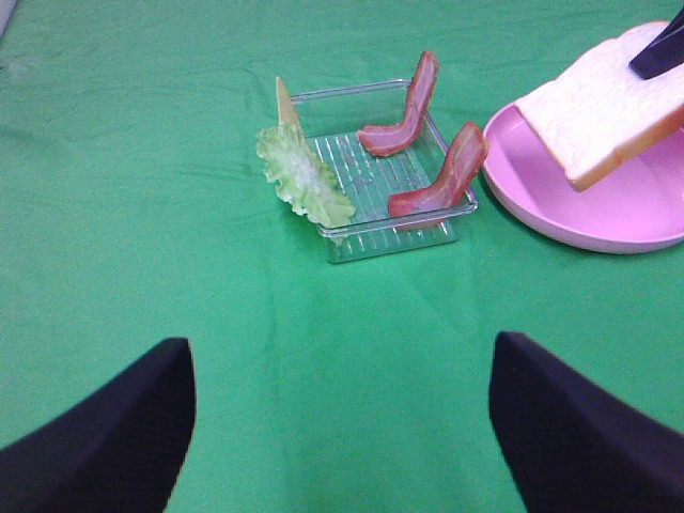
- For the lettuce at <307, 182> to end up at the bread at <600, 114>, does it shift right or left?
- Right.
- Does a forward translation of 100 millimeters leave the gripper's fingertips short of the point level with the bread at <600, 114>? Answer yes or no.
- Yes.
